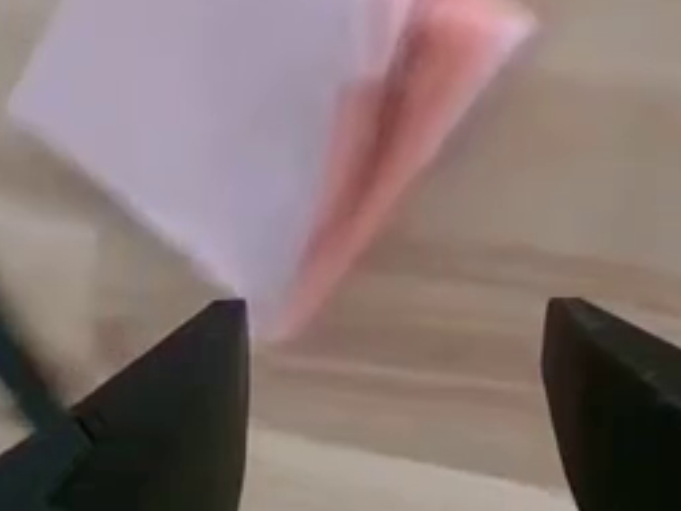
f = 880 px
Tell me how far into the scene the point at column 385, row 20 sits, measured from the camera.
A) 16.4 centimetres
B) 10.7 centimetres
A
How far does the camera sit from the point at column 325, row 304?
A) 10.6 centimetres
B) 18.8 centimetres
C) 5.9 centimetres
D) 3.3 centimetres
B
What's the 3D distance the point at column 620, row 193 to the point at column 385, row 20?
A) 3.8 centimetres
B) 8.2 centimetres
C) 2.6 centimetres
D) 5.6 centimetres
D
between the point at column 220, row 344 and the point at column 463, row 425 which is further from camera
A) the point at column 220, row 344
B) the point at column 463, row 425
B
